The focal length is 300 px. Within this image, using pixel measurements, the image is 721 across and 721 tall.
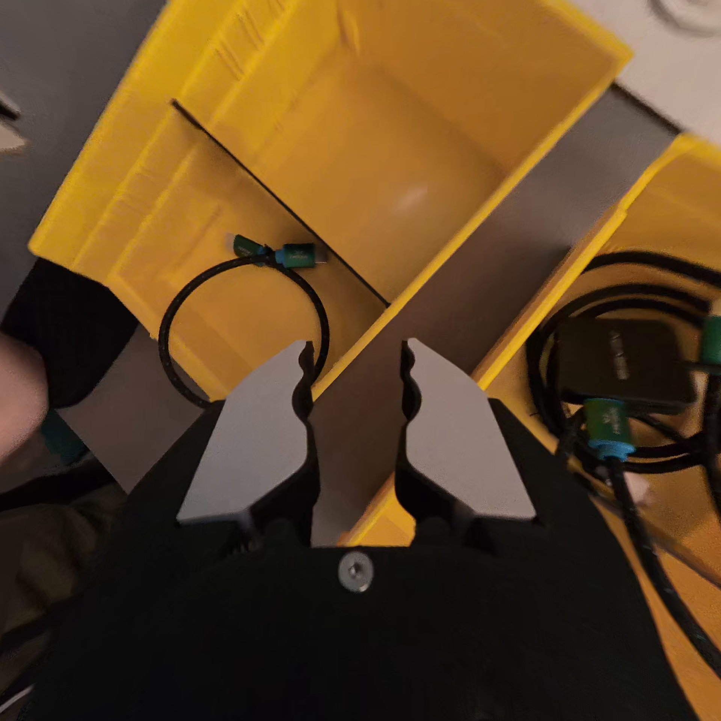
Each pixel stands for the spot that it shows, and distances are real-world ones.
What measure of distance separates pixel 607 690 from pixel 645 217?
0.685 ft

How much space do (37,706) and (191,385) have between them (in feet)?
0.961

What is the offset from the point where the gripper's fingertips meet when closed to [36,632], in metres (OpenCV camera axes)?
(-0.292, 0.253, 0.128)

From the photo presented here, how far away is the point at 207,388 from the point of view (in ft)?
0.791

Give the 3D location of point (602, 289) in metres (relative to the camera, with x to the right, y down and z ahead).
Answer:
(0.161, -0.047, 0.202)

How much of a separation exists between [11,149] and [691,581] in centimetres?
48.0

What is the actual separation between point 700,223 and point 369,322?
197 mm

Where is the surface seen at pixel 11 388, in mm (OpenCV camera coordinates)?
(-329, 27, 285)

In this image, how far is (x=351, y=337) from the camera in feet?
0.865

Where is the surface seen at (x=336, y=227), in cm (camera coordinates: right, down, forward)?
(-2.1, -11.5, 26.0)

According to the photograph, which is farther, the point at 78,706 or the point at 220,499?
the point at 220,499

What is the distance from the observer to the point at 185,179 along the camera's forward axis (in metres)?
0.239

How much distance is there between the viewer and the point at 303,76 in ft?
0.811

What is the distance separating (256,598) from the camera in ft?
0.155

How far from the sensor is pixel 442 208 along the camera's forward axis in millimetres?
241

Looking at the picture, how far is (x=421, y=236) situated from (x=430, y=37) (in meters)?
0.114

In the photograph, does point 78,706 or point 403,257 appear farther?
point 403,257

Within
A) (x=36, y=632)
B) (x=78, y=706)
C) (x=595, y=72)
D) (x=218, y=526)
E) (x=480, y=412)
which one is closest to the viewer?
(x=78, y=706)

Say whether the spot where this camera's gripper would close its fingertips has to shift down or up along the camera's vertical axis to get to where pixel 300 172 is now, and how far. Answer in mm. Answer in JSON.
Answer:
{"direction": "up", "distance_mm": 157}

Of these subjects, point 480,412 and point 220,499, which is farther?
point 480,412

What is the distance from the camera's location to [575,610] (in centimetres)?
4.9

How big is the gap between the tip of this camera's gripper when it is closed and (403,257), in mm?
136

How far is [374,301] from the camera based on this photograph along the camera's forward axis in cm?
25.7

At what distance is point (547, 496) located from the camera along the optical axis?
0.066 meters

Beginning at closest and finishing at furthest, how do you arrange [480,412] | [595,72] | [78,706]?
[78,706], [480,412], [595,72]

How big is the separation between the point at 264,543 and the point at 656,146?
324 millimetres

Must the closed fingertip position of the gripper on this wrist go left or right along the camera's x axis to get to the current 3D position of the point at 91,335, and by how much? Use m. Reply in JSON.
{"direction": "left", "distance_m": 0.271}
